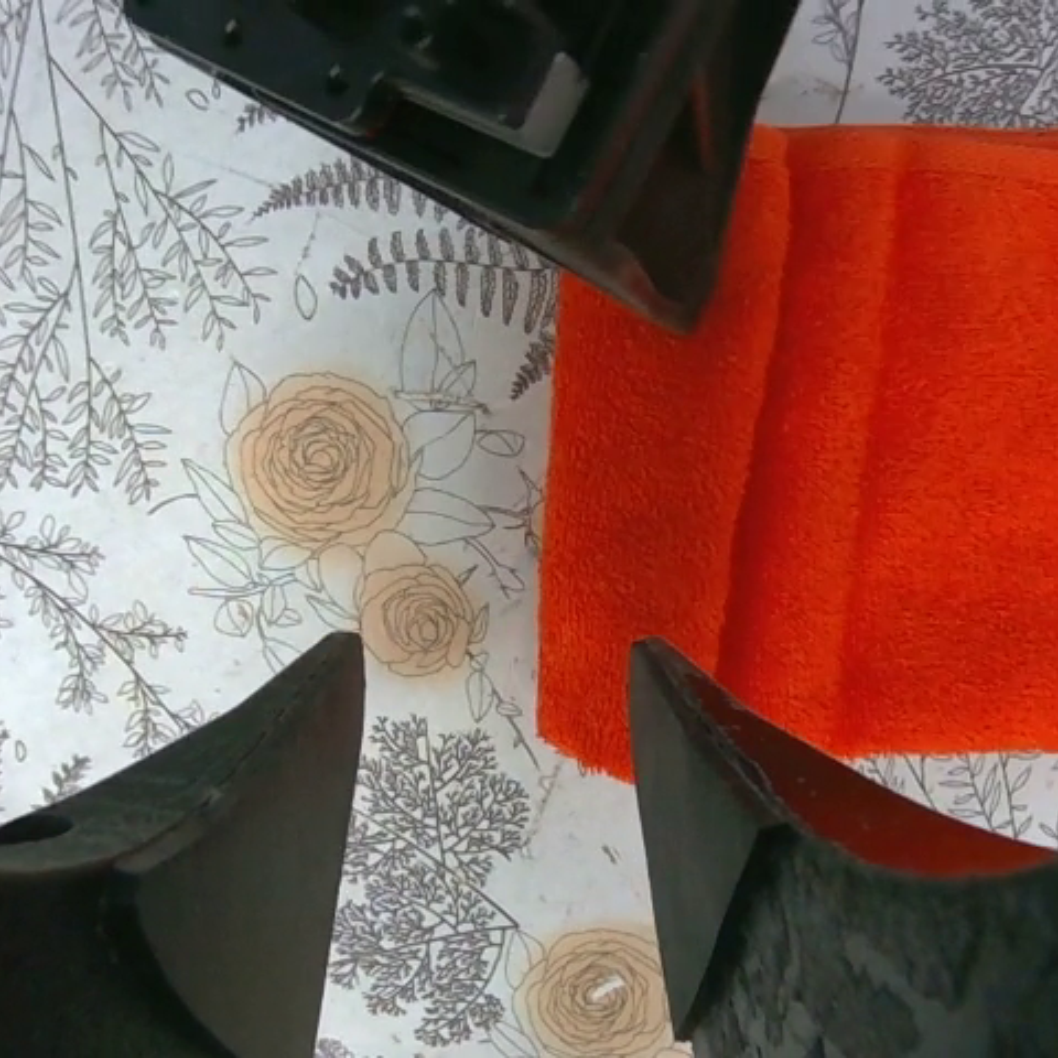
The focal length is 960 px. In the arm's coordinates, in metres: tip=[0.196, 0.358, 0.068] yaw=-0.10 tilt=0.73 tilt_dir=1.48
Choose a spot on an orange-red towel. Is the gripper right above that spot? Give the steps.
Orange-red towel: pixel (999, 494)
Where the gripper would land: (499, 570)
Error right in the image ≈ 0.102 m
Error up in the image ≈ 0.018 m
Image right, in the arm's axes = (cos(yaw), sin(yaw)) = (cos(-0.10), sin(-0.10)) = (0.995, -0.100)
Image up, in the arm's axes = (-sin(yaw), cos(yaw)) = (0.100, 0.995)
Move = error right · image right + error up · image up = 0.102 · (0.995, -0.100) + 0.018 · (0.100, 0.995) = (0.103, 0.008) m
Goal = tip + move = (0.196, 0.358) + (0.103, 0.008) = (0.299, 0.366) m
Distance to move = √(0.103² + 0.008²) = 0.103 m
Lined up (within 0.02 m)? 0.103 ≥ 0.02, so no
